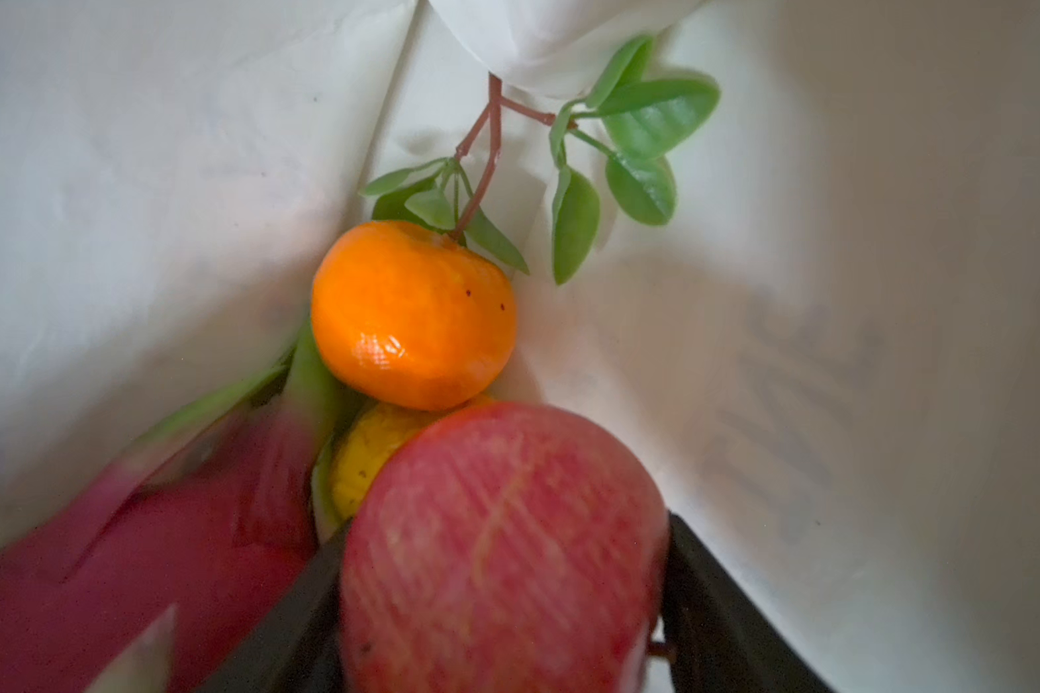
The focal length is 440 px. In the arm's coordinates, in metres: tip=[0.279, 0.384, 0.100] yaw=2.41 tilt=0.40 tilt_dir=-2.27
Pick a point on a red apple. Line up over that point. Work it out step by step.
Red apple: pixel (497, 576)
Spot straight below the gripper: (508, 541)
Gap right in the picture ≈ -0.001 m
Gap up in the picture ≈ 0.010 m (measured parallel to the ground, though from here the point appears below the landing spot)
Picture right, in the arm's axes = (cos(yaw), sin(yaw)) = (cos(2.41), sin(2.41)) = (-0.744, 0.668)
Picture up, in the arm's axes = (-sin(yaw), cos(yaw)) = (-0.668, -0.744)
Move = gap right · picture right + gap up · picture up = -0.001 · (-0.744, 0.668) + 0.010 · (-0.668, -0.744) = (-0.006, -0.008) m
Target = tip + move = (0.279, 0.384) + (-0.006, -0.008) = (0.273, 0.376) m
Distance to move = √((-0.006)² + (-0.008)²) = 0.010 m
Lined up before moving (within 0.02 m)? 0.010 < 0.02, so yes
